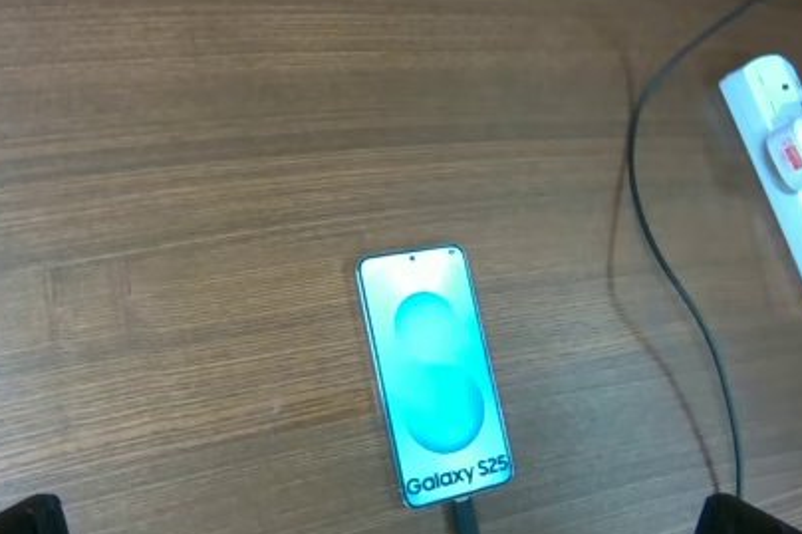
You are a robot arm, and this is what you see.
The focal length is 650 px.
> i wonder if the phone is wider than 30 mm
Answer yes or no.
yes
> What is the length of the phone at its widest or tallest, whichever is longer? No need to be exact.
144 mm
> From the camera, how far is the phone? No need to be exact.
377 mm
